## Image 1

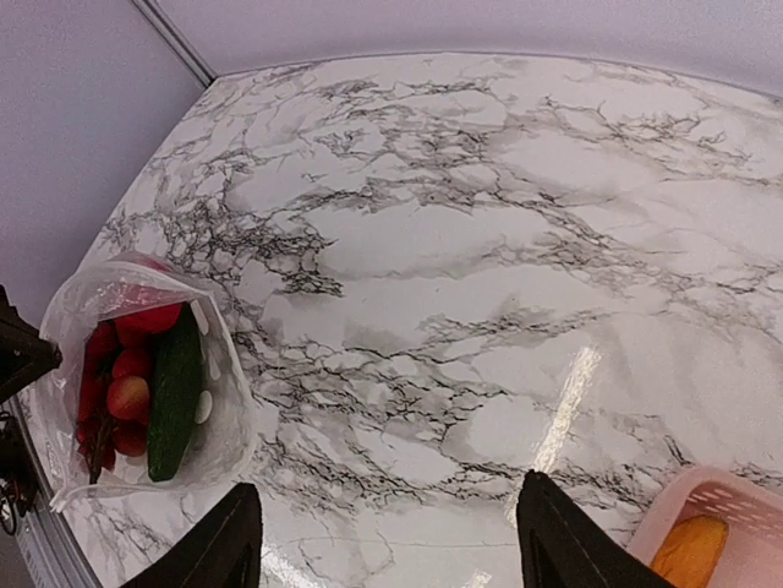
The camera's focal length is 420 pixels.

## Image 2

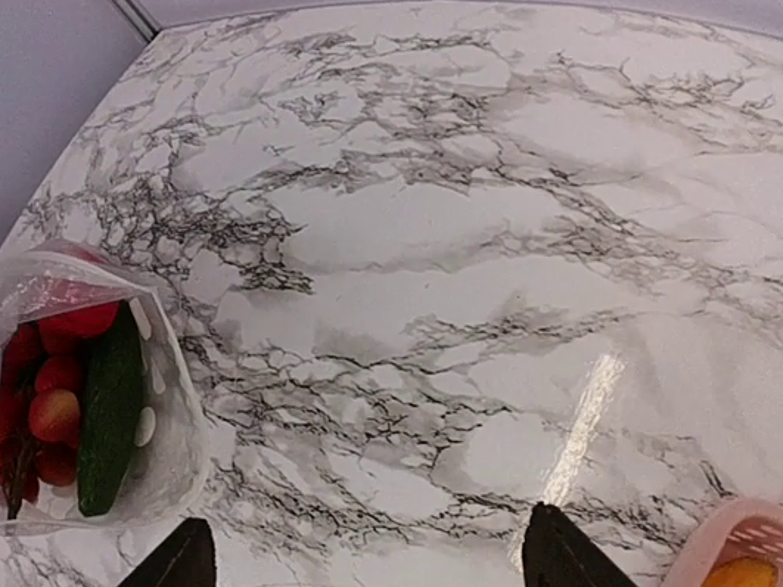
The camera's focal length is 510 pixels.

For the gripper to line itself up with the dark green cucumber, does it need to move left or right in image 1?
left
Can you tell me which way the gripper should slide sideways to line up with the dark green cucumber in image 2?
left
